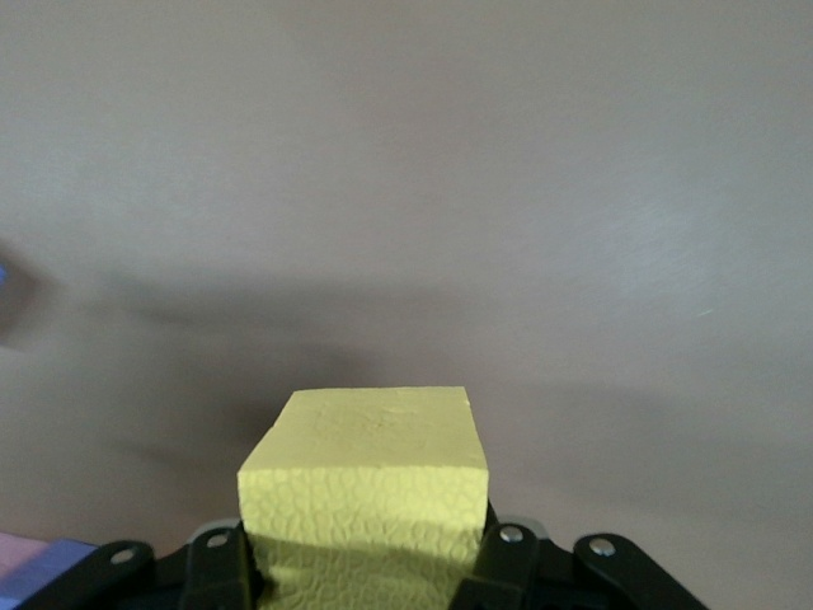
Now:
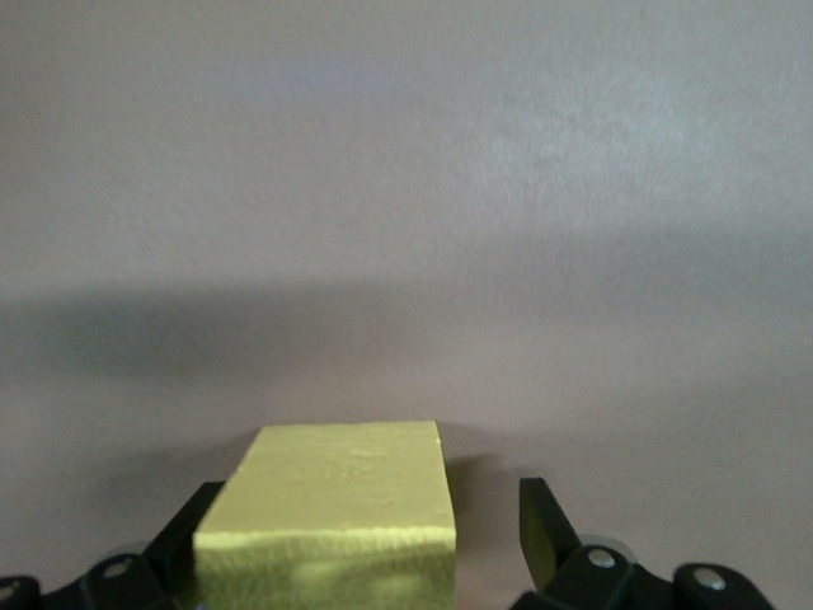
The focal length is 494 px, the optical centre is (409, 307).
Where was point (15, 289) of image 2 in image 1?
[70, 383]
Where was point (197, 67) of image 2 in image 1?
[167, 310]
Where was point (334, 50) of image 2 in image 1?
[225, 317]
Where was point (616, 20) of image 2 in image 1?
[352, 334]
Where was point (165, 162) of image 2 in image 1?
[145, 346]
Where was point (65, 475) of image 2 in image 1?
[69, 471]
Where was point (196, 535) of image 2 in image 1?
on the gripper
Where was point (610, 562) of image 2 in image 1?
on the gripper
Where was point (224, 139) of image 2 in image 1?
[171, 343]
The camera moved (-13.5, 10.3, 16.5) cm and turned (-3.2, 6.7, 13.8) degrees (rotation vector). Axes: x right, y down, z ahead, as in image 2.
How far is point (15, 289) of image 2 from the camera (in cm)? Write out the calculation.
Match in image 1: (70, 383)
Lens distortion: small
Corrected for the turn = (70, 383) rotated by (3.2, -6.7, -13.8) degrees = (11, 453)
Parallax in y = 453 - 289 = 164 px
Pixels from centre = 453 - 307 = 146 px
Depth = (focal length · move down - pixels from centre · move ahead) / parallax = (494 · 10.3 - 146 · 16.5) / 164 = (5088.2 - 2409) / 164 = 2679.2 / 164 = 16.3 cm
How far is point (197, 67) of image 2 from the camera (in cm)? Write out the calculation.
Match in image 1: (167, 310)
Lens distortion: small
Corrected for the turn = (167, 310) rotated by (3.2, -6.7, -13.8) degrees = (97, 351)
Parallax in y = 351 - 67 = 284 px
Pixels from centre = 351 - 307 = 44 px
Depth = (focal length · move down - pixels from centre · move ahead) / parallax = (494 · 10.3 - 44 · 16.5) / 284 = (5088.2 - 726) / 284 = 4362.2 / 284 = 15.4 cm
